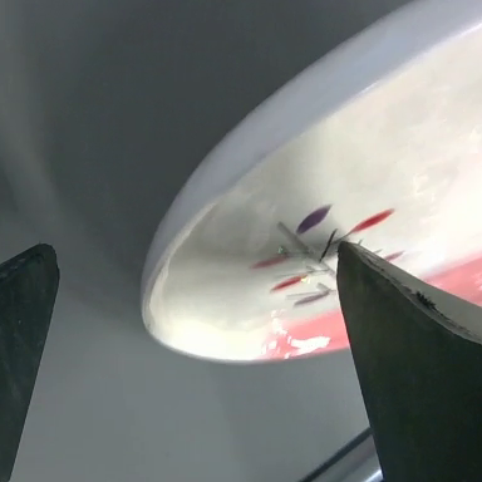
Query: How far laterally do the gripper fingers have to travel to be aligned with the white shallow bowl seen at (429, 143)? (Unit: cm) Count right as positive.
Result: 5.4
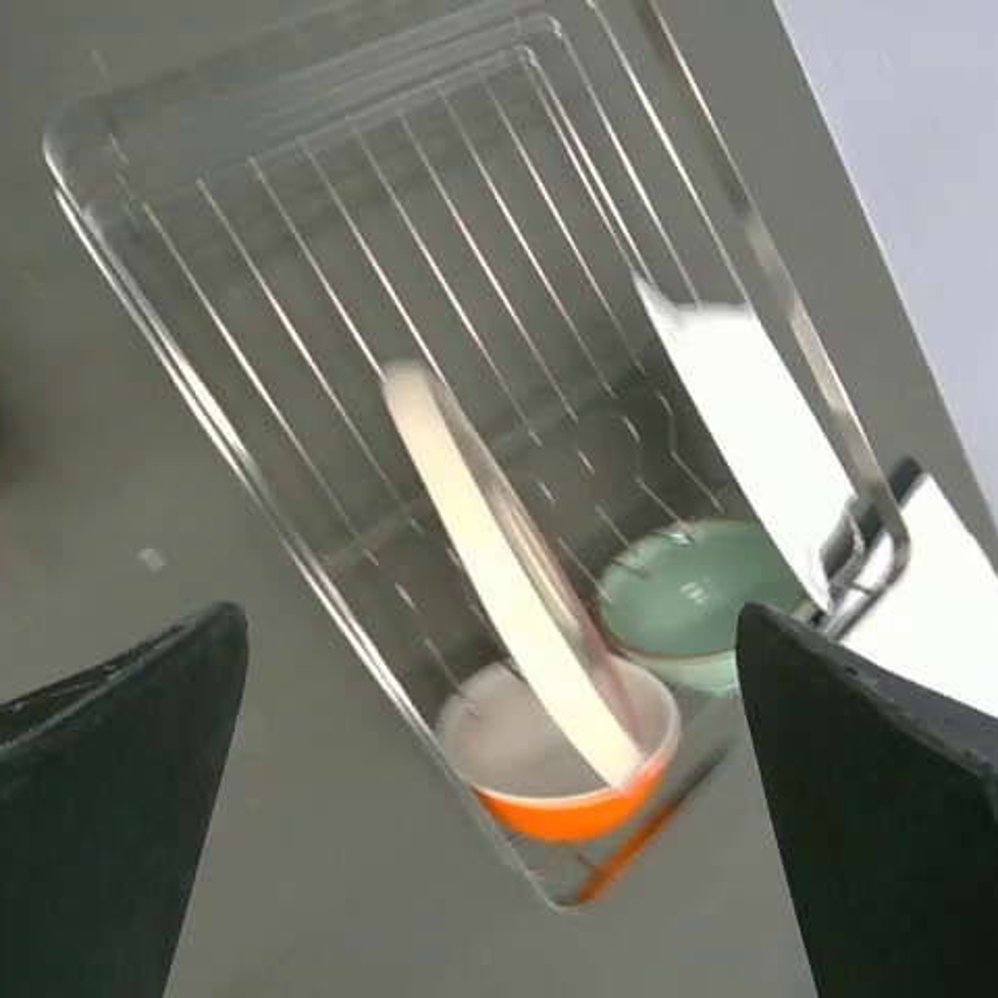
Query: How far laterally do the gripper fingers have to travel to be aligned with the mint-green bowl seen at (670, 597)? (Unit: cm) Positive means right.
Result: 9.7
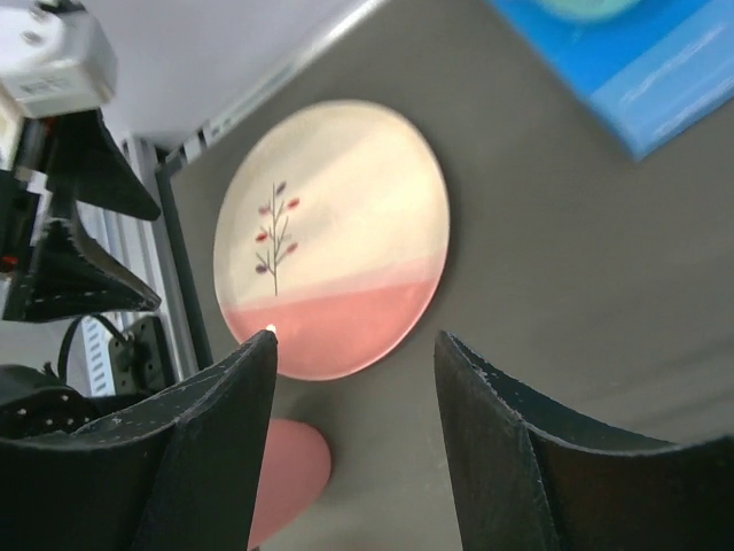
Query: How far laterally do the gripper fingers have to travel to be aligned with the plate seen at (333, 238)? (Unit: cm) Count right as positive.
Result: -2.1
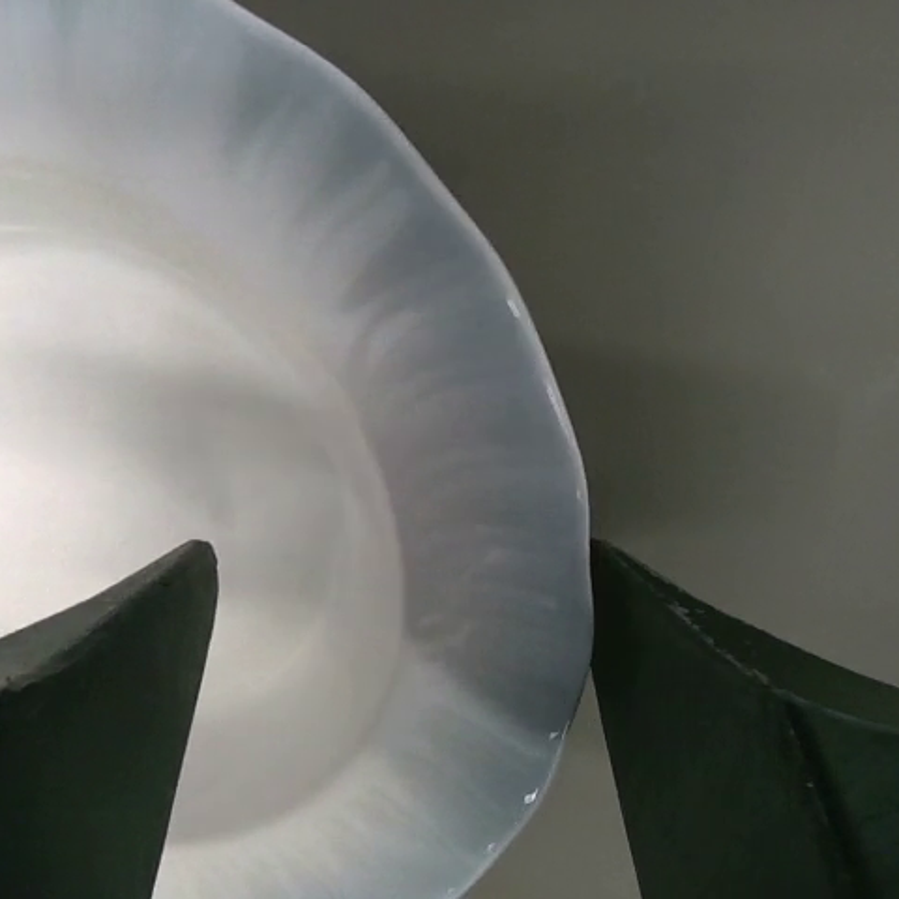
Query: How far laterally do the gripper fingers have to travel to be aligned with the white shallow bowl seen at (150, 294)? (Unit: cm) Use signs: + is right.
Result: -4.6
